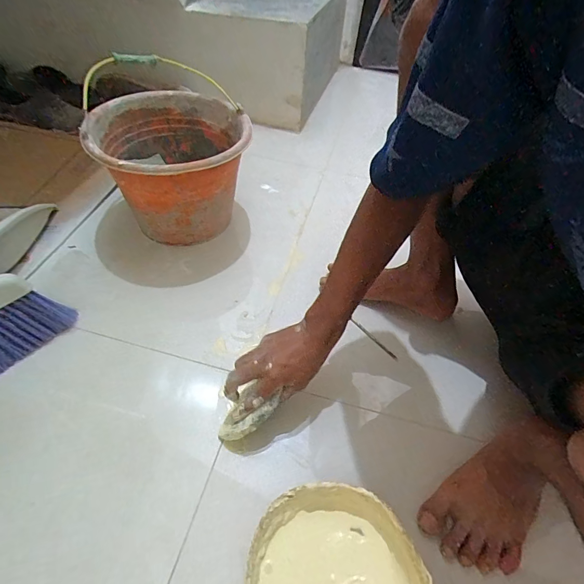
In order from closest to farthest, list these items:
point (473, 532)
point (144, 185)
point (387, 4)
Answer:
point (473, 532) → point (144, 185) → point (387, 4)

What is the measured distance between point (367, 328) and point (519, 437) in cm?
24.5

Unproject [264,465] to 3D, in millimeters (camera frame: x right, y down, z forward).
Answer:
(-34, 217, 439)

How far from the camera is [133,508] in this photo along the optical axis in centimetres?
40.4

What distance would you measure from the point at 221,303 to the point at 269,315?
8.5 cm

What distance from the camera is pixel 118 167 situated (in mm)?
514

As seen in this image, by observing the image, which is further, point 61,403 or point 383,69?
point 383,69

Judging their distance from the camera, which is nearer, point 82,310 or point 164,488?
point 164,488

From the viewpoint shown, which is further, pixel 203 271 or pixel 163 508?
pixel 203 271

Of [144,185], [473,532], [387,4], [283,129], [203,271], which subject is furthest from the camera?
[387,4]

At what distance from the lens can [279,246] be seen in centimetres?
71.5

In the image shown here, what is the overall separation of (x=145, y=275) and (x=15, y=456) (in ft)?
1.034

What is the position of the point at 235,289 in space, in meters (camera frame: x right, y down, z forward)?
(-0.099, -0.005, 0.619)

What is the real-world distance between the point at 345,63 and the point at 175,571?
1632 mm

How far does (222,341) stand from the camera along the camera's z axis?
551 millimetres

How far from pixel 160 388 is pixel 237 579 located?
248mm

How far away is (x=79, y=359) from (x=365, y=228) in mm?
454

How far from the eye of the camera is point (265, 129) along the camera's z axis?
95.7cm

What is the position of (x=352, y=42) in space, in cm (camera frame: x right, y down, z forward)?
(23.7, -97.8, 137.7)

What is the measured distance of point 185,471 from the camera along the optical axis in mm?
435

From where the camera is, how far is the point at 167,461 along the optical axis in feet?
1.448

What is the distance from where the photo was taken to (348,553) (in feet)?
1.247

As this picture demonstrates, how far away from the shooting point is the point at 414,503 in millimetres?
421
